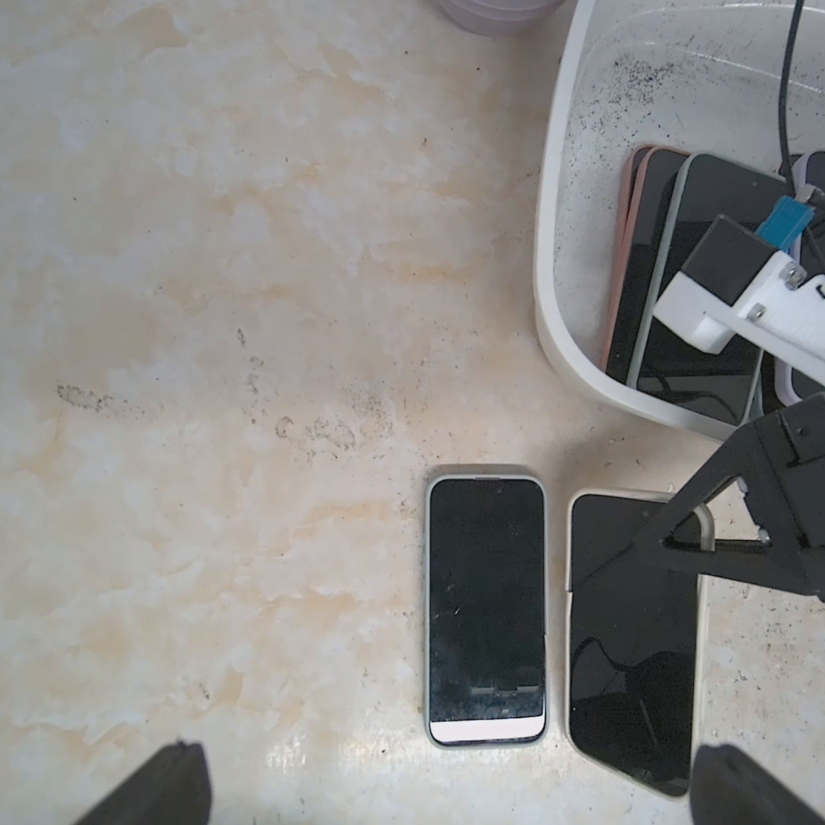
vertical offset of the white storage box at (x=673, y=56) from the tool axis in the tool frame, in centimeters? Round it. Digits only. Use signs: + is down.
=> -15
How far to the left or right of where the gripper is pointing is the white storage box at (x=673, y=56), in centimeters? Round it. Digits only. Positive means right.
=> 16
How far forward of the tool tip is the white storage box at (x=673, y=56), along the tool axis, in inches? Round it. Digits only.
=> 14
